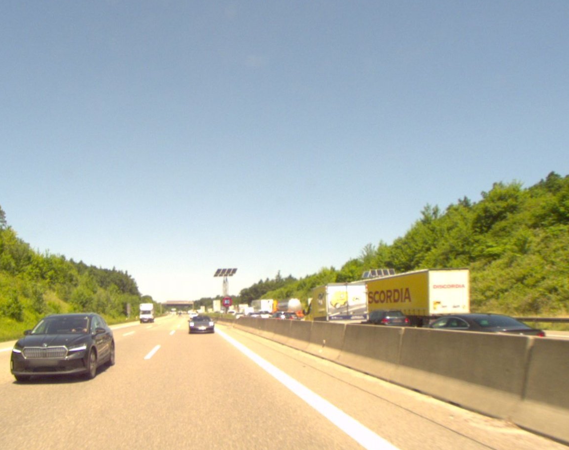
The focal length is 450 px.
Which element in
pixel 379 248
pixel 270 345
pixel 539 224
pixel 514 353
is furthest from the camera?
pixel 379 248

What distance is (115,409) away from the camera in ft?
22.8

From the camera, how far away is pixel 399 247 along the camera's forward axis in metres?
81.4

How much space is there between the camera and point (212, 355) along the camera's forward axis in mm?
15697

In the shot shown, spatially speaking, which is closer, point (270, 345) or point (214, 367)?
point (214, 367)

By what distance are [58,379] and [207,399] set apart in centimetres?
368

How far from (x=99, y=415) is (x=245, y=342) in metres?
15.9

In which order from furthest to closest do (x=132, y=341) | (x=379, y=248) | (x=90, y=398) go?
1. (x=379, y=248)
2. (x=132, y=341)
3. (x=90, y=398)

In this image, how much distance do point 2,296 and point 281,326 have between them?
101ft

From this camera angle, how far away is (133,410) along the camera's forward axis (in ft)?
22.8

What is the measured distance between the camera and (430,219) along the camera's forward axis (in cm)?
8184

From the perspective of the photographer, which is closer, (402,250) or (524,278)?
(524,278)

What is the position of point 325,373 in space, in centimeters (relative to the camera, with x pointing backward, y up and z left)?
(-1130, -371, -98)

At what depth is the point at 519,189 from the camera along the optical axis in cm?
6092

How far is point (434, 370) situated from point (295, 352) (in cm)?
941

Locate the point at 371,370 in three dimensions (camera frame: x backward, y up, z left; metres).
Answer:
(-10.52, -3.34, -1.91)

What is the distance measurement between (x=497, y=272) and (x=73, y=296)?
5880 cm

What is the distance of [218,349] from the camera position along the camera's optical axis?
18186 mm

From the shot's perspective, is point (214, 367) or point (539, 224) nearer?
point (214, 367)

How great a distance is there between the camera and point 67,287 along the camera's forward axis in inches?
2720

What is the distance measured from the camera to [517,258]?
46689mm

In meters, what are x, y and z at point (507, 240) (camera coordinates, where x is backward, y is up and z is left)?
(-54.08, -2.36, -22.44)

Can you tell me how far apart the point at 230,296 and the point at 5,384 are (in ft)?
157
